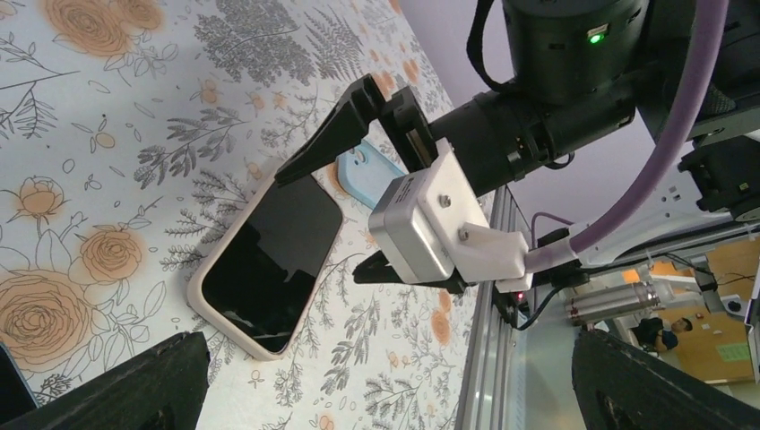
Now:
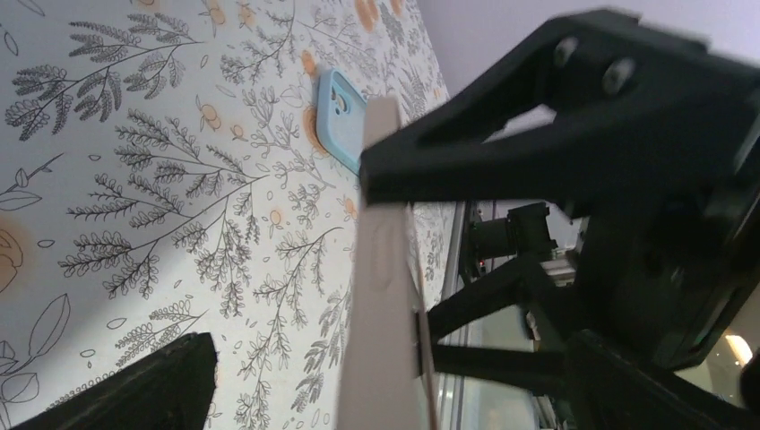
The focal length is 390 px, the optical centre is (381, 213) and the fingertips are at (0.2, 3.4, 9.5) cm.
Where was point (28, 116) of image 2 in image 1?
[145, 175]
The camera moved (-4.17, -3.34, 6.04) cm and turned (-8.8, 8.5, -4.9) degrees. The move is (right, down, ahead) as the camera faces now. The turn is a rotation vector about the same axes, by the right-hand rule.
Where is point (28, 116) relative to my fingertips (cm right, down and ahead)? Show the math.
Same point in image 1: (145, 175)
Lens distortion: small
Corrected for the turn = (145, 175) rotated by (8.8, -8.5, 4.9) degrees = (55, 79)
Disparity in y = 79 - 116 = -37 px
Pixels from centre = 79 - 213 = -134 px
Depth = (focal length * move down - pixels from centre * move ahead) / disparity = (390 * (-3.34) - (-134) * 6.04) / (-37) = (-1302.6 - (-809.36)) / (-37) = -493.24 / (-37) = 13.3 cm
Right of the camera ≈ -12.2 cm
Down from the camera ≈ -3.4 cm
Offset = (right, down, depth) - fingertips = (-12.2, -3.4, 13.3) - (0.2, 3.4, 9.5) = (-12.4, -6.8, 3.8) cm
Between the fingers? no
